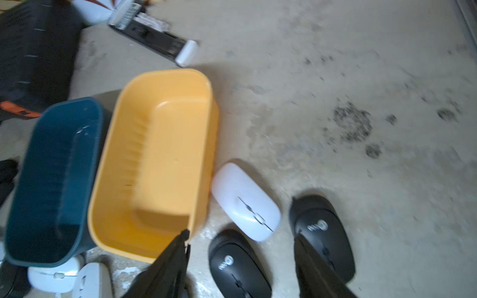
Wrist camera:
Suppose the image were accidentally flipped left-to-right. On which side of centre would the yellow bin @ (149, 197) then be, right or left?
Right

Because of the yellow bin @ (149, 197), which side of the frame is the safe lane, left or right?
Right

Pushed sideways the short way to the frame's border, which border does the blue bin @ (47, 234) hit, right or left?
Left

